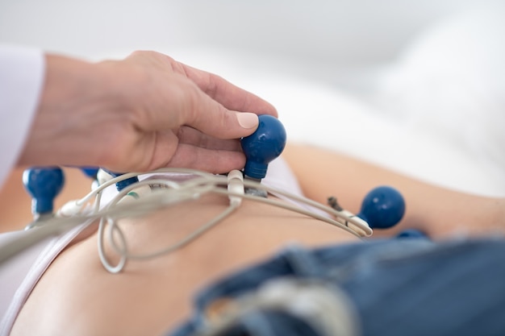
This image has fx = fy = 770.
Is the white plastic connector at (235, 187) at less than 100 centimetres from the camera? yes
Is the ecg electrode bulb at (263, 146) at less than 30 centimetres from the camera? no
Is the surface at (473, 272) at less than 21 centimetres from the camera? no
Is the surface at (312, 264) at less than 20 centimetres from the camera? no
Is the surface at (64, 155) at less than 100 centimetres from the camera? yes
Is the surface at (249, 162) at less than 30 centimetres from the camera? no
